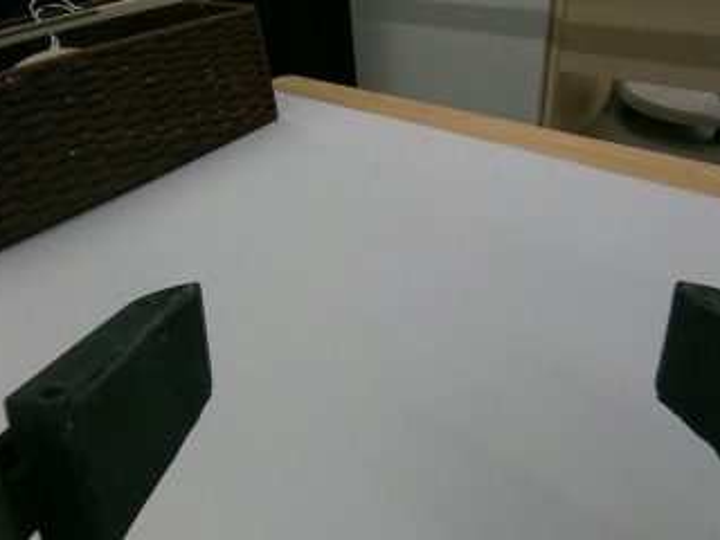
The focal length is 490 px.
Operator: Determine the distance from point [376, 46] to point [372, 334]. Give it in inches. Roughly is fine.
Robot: 64
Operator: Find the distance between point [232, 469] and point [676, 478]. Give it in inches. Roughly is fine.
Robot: 8
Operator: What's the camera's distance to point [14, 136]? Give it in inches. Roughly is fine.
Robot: 16
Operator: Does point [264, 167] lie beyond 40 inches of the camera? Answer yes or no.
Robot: no
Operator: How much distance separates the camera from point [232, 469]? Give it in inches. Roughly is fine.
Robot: 9
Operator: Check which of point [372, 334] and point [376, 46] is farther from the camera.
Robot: point [376, 46]
